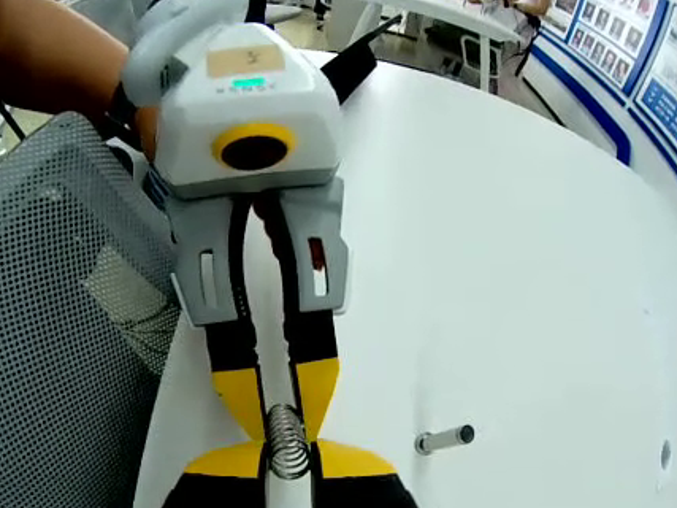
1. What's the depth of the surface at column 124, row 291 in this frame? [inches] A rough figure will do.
About 8 in.
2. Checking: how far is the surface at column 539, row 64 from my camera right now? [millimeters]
It's about 2729 mm away.
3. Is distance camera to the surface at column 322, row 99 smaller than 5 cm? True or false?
False.
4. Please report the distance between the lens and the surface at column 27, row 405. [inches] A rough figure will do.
4 in from the camera.
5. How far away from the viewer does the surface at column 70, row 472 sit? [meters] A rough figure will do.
Roughly 0.13 m.
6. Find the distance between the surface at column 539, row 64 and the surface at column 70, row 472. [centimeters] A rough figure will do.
Around 419 cm, point to point.
